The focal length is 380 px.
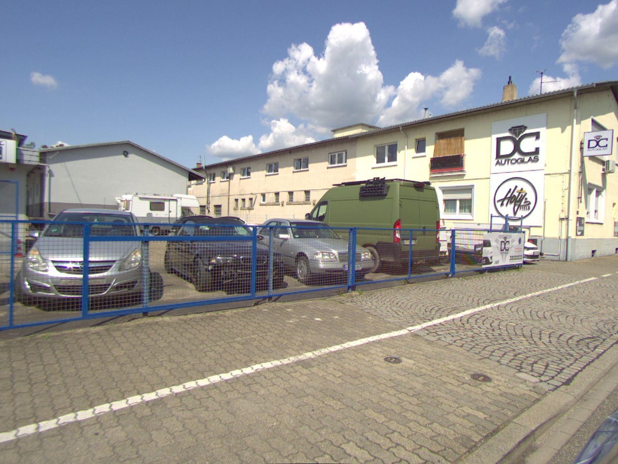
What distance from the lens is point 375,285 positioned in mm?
8552

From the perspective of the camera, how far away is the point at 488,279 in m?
10.0

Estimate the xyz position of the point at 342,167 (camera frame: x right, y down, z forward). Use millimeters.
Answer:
(2415, -4483, 27643)

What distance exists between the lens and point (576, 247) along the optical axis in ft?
54.4

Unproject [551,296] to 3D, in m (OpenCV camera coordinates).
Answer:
(5.05, 1.29, 7.95)

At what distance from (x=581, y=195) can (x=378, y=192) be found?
1165cm

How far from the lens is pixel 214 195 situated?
1689 inches

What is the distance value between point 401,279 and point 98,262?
22.4 feet

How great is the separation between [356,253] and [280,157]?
88.4 ft

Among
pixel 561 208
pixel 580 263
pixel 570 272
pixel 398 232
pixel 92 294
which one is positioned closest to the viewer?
pixel 92 294

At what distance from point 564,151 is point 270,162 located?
23293 millimetres

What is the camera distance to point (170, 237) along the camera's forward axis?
207 inches

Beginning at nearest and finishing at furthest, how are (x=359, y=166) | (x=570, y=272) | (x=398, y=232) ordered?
(x=398, y=232) < (x=570, y=272) < (x=359, y=166)

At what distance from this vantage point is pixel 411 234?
10.5 m

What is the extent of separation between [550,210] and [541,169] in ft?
6.14

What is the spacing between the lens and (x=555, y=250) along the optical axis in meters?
17.2

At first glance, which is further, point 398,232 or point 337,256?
point 398,232

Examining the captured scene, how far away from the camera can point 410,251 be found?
8840mm

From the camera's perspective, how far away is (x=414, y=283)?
9105mm

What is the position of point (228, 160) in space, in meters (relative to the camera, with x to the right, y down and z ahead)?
(-8.29, -7.06, 39.35)

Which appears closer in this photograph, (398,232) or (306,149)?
(398,232)

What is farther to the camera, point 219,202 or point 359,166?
point 219,202

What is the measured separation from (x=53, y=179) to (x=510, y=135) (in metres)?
30.4
